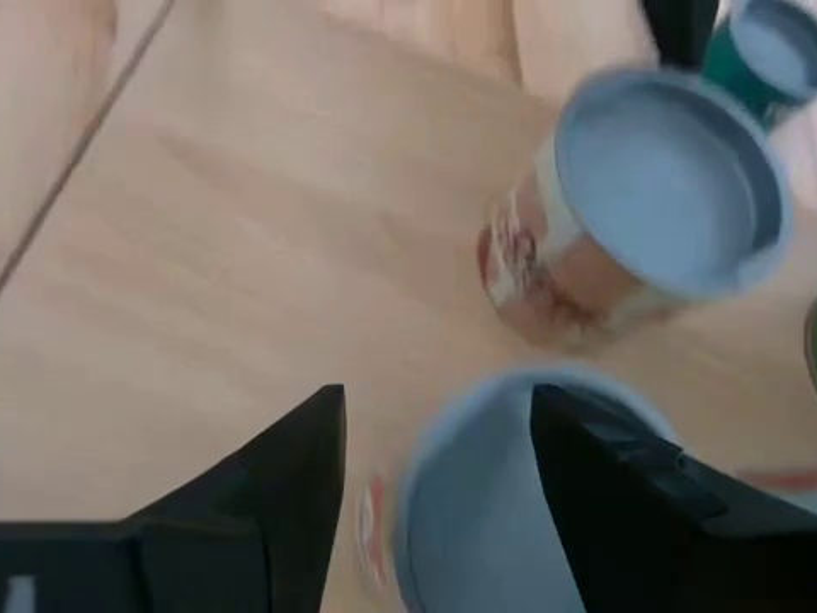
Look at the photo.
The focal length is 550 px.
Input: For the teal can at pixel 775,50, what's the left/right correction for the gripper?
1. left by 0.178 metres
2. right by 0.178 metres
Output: 2
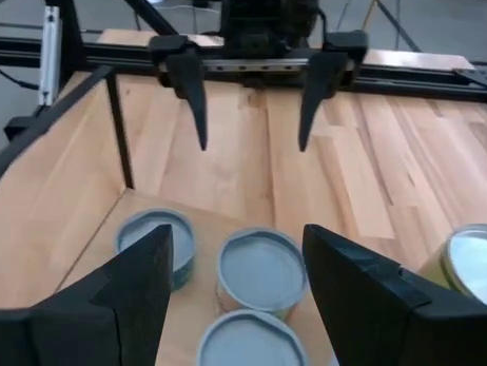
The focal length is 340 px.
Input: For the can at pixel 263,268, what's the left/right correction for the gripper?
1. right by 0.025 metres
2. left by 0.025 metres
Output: 1
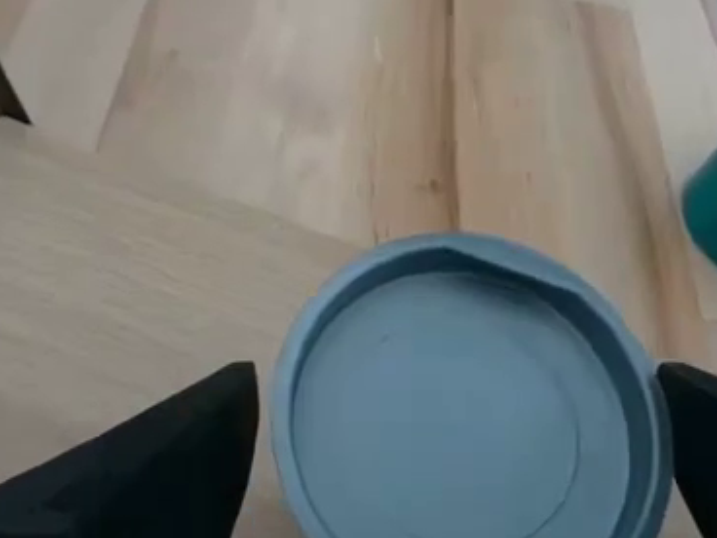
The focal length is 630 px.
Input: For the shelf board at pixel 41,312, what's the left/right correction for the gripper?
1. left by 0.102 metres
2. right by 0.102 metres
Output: 1
